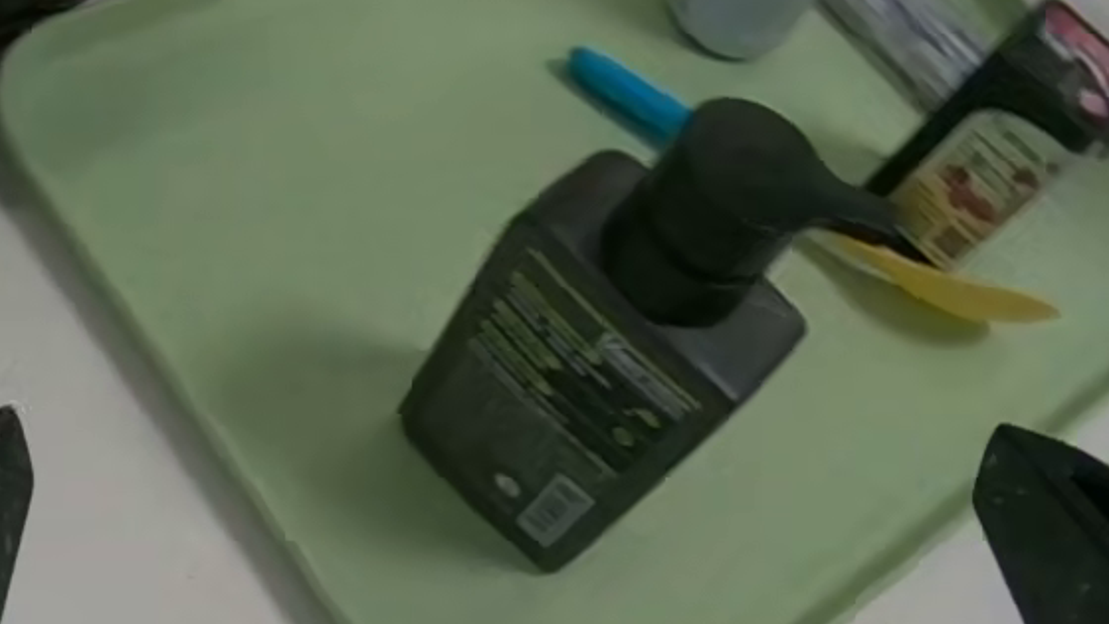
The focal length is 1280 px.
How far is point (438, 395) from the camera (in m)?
0.326
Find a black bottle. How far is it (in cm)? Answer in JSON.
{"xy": [626, 327], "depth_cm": 26.2}
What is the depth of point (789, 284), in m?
0.413
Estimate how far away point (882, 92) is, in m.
0.465
